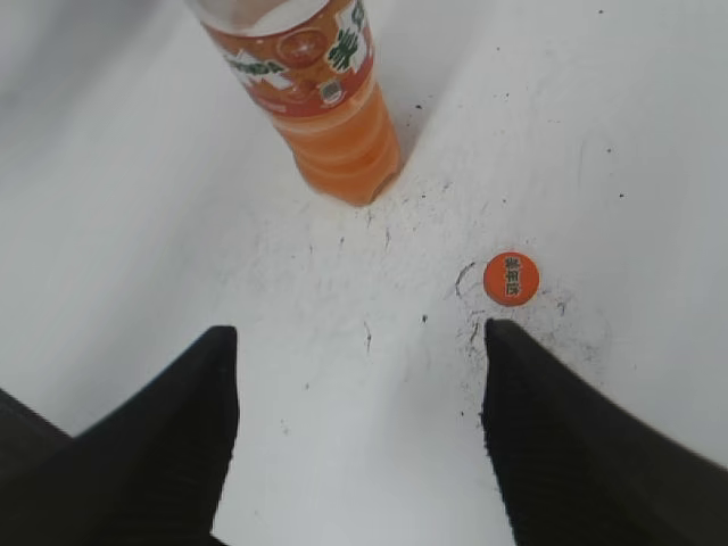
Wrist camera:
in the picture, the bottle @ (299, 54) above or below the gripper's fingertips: Above.
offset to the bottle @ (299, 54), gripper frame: 1.9 centimetres to the left, 5.5 centimetres up, 10.8 centimetres forward.
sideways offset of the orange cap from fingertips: 8.6 centimetres to the right.
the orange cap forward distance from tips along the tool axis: 16.9 centimetres.
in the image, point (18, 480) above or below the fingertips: Below.
